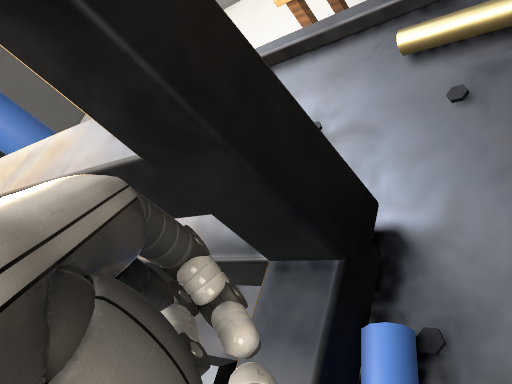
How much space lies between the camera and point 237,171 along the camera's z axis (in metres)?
0.215

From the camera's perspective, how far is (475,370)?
22.8 cm

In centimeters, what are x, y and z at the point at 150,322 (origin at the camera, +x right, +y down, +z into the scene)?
(-2.0, 2.5, 8.6)

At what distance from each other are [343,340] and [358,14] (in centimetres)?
34.0

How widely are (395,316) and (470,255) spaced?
0.057 m

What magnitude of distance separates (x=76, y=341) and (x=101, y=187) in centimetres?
4.8

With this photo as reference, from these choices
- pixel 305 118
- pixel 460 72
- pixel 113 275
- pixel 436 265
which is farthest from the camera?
pixel 460 72

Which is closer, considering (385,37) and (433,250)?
(433,250)

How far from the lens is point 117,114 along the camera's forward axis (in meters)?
0.205

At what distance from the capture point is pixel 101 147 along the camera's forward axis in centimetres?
27.8

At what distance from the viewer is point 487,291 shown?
0.246 metres

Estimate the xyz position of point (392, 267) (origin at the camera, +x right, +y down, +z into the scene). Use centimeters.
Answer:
(8.9, 4.9, 29.1)

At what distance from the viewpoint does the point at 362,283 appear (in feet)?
0.913

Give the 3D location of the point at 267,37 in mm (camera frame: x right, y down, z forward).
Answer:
(69, -929, 2686)

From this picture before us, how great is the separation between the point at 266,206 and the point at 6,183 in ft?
0.829

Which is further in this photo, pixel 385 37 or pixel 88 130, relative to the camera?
pixel 385 37

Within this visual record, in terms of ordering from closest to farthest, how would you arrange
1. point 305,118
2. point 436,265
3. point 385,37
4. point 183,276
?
point 183,276 < point 305,118 < point 436,265 < point 385,37

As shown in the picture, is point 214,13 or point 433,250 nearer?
point 214,13

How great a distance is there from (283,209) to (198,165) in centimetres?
5.0

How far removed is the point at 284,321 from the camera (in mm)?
265

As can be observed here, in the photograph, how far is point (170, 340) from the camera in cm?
8.8

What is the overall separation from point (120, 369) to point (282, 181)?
0.159 meters

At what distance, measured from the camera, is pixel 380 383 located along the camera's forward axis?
0.223m
